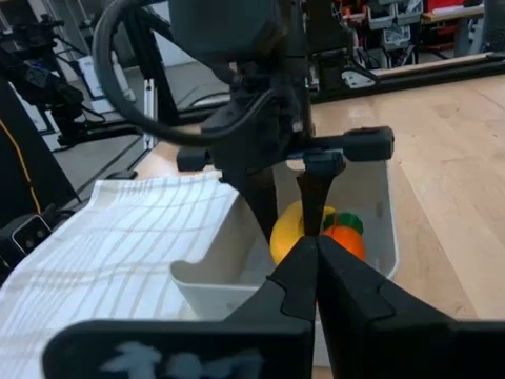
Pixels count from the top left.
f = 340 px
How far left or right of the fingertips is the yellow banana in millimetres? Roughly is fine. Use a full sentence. Relative to the jaws, the side-to-side position of the yellow banana is 3 mm to the left.
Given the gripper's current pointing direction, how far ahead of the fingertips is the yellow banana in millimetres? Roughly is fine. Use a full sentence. Along where the gripper points, the separation between its tips and the yellow banana is 169 mm.
